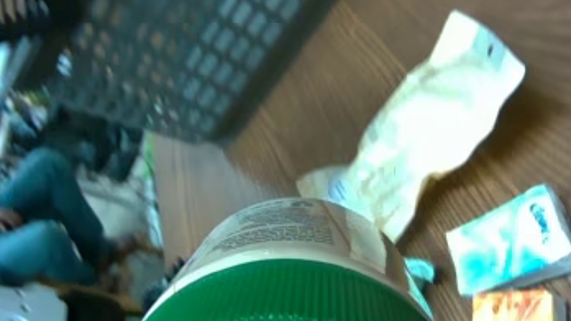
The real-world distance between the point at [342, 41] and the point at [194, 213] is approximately 32 cm.
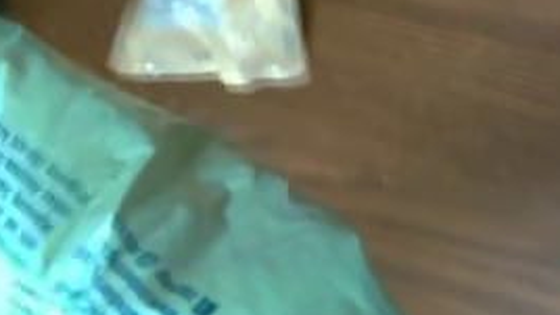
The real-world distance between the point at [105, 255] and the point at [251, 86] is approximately 33 cm.
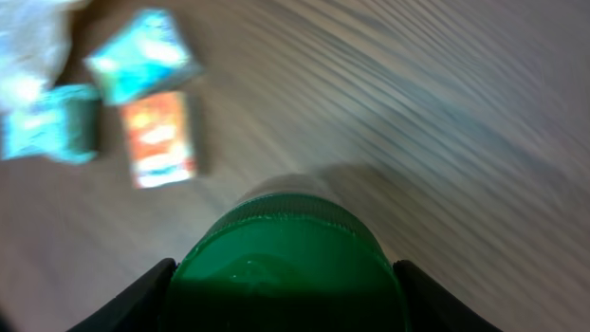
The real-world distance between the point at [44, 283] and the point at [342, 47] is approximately 39 cm.
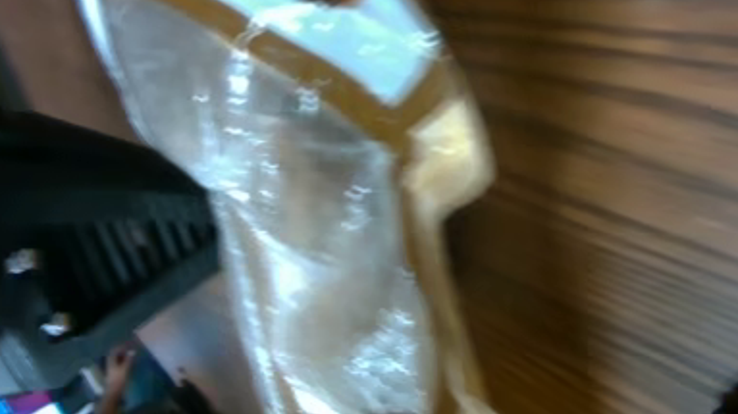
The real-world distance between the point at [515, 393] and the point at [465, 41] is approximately 8 cm.
